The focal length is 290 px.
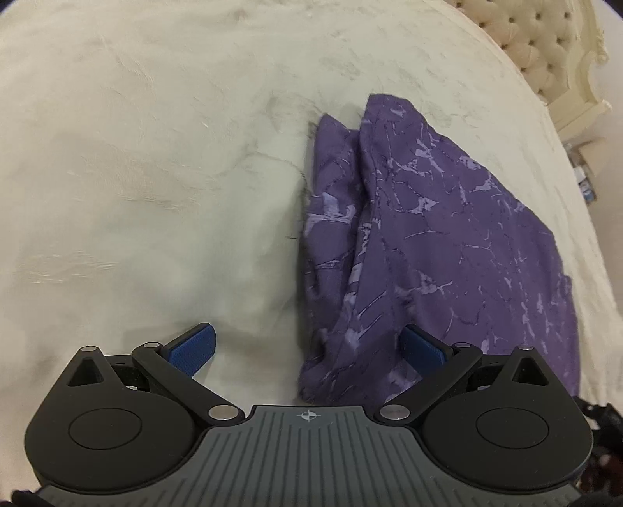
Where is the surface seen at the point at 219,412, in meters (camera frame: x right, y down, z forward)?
(-0.024, 0.037, 0.064)

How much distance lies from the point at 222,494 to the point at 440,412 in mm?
52

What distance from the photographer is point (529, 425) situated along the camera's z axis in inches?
1.91

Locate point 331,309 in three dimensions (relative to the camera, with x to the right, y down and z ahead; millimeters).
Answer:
(7, 20, 131)

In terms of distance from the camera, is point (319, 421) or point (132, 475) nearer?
point (132, 475)

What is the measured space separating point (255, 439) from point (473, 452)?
0.157 feet

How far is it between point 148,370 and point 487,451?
9.4cm

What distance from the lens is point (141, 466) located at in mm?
42

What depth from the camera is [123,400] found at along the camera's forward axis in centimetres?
5.9

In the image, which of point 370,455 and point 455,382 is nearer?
point 370,455

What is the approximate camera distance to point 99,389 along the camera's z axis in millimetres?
60

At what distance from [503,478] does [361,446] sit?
0.106 feet

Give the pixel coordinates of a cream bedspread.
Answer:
(136,175)

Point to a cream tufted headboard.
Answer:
(537, 46)

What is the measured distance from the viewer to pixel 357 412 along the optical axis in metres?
0.064

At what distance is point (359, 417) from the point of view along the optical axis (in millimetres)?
62

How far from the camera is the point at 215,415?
0.205ft

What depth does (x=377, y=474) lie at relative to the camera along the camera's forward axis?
45 millimetres
